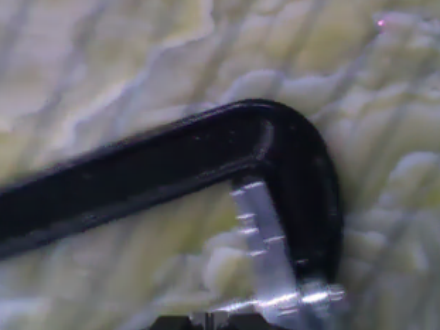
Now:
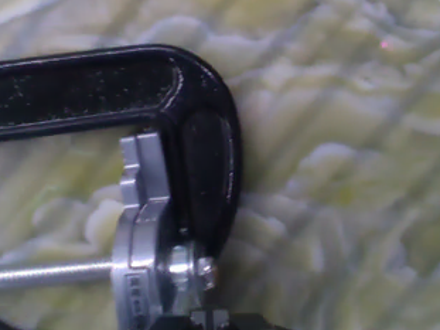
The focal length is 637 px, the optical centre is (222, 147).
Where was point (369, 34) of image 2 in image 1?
[430, 49]
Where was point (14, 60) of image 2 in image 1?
[113, 143]
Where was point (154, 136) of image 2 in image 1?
[260, 184]
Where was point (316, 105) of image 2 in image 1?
[393, 122]
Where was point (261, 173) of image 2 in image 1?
[354, 193]
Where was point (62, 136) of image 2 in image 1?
[168, 200]
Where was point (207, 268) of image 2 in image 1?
[340, 293]
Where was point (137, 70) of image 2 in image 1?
[228, 127]
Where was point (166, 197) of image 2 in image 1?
[281, 237]
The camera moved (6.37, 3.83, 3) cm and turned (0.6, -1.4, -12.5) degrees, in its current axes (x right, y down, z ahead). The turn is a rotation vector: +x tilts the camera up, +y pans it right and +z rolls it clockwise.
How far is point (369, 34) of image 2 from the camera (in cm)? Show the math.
Same point in image 1: (430, 49)
Lens distortion: small
Corrected for the turn = (430, 49) rotated by (-0.6, 1.4, 12.5) degrees = (463, 104)
Shift in x = 463 − 369 = 94 px
Pixels from centre = 463 − 222 = 241 px
Depth = (focal length × move right − pixels from centre × move ahead) / shift = (637 × 6.37 − 241 × 3) / 94 = (4057.69 − 723) / 94 = 3334.69 / 94 = 35.5 cm
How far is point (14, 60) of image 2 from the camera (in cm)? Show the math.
Same point in image 1: (113, 143)
Lens distortion: small
Corrected for the turn = (113, 143) rotated by (-0.6, 1.4, 12.5) degrees = (132, 128)
Shift in x = 132 − 14 = 118 px
Pixels from centre = 132 − 222 = -90 px
Depth = (focal length × move right − pixels from centre × move ahead) / shift = (637 × 6.37 − (-90) × 3) / 118 = (4057.69 − (-270)) / 118 = 4327.69 / 118 = 36.7 cm
